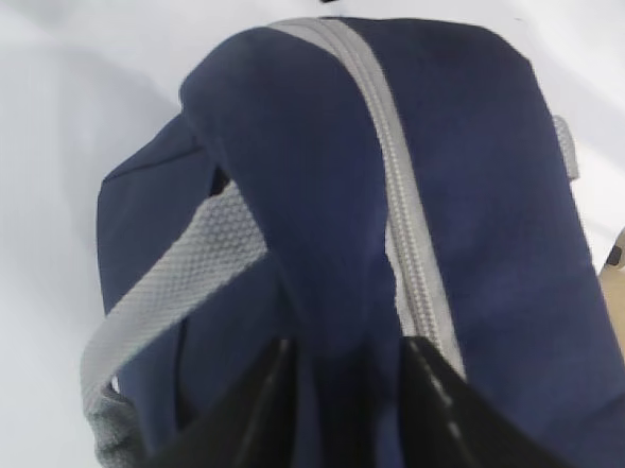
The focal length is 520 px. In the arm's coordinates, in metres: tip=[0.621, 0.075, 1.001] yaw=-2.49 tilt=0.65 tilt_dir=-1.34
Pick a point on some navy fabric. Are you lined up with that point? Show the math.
Navy fabric: pixel (346, 356)
Going straight down, the gripper lands at: (351, 391)
Gap right in the picture ≈ -0.004 m
Gap up in the picture ≈ 0.008 m
Picture right, in the arm's axes = (cos(yaw), sin(yaw)) = (cos(-2.49), sin(-2.49)) = (-0.795, -0.606)
Picture up, in the arm's axes = (-sin(yaw), cos(yaw)) = (0.606, -0.795)
Move = gap right × picture right + gap up × picture up = -0.004 × (-0.795, -0.606) + 0.008 × (0.606, -0.795) = (0.008, -0.004) m
New position = tip + move = (0.621, 0.075) + (0.008, -0.004) = (0.629, 0.071) m
Length of the move = √(0.008² + (-0.004)²) = 0.009 m
Lined up (within 0.02 m)? 0.009 < 0.02, so yes
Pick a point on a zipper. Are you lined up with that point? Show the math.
Zipper: pixel (408, 234)
Going straight down, the gripper lands at: (351, 391)
Gap right in the picture ≈ 0.012 m
Gap up in the picture ≈ 0.037 m
Picture right, in the arm's axes = (cos(yaw), sin(yaw)) = (cos(-2.49), sin(-2.49)) = (-0.795, -0.606)
Picture up, in the arm's axes = (-sin(yaw), cos(yaw)) = (0.606, -0.795)
Move = gap right × picture right + gap up × picture up = 0.012 × (-0.795, -0.606) + 0.037 × (0.606, -0.795) = (0.013, -0.037) m
New position = tip + move = (0.621, 0.075) + (0.013, -0.037) = (0.634, 0.038) m
Length of the move = √(0.013² + (-0.037)²) = 0.039 m
Lined up (within 0.02 m)? 0.039 ≥ 0.02, so no
